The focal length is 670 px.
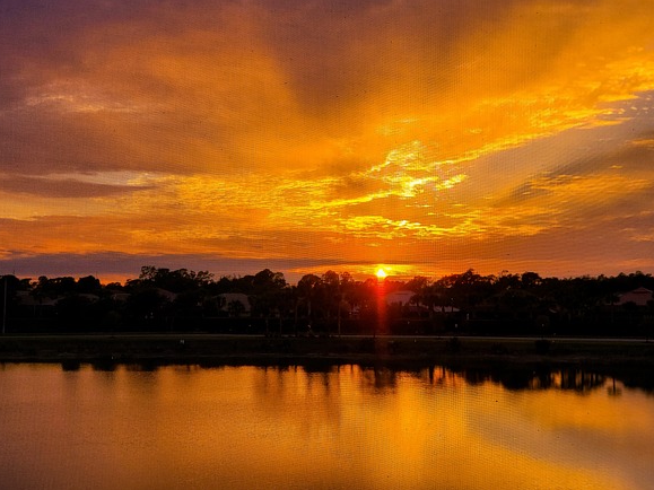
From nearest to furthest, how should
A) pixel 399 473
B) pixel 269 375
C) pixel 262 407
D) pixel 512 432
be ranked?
pixel 399 473
pixel 512 432
pixel 262 407
pixel 269 375

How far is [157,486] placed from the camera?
24.5 meters

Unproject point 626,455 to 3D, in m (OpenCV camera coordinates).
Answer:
(13.03, 9.18, 29.00)

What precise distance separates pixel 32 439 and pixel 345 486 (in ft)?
54.0

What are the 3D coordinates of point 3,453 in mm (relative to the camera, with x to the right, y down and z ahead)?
(-14061, 9083, 29438)

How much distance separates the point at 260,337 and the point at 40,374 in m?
27.5

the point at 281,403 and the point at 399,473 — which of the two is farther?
the point at 281,403

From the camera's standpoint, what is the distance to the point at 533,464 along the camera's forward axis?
91.8ft

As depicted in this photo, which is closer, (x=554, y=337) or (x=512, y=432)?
(x=512, y=432)

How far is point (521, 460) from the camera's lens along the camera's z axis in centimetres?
2875

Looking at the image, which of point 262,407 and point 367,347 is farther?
point 367,347

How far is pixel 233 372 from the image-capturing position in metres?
59.3

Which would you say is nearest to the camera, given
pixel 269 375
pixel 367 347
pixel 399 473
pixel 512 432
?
pixel 399 473

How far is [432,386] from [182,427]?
2151 cm

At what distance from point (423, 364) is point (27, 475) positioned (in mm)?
44039

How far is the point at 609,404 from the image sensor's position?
42.8 metres

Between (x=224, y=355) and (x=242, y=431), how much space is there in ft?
122

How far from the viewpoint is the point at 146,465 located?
89.8ft

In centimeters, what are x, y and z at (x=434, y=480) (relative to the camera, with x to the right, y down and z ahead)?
(412, 905, 2569)

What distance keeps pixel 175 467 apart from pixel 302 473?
5.13 metres

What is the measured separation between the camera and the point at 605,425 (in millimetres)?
36094

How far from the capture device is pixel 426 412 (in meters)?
39.4

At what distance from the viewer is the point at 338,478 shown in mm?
25908
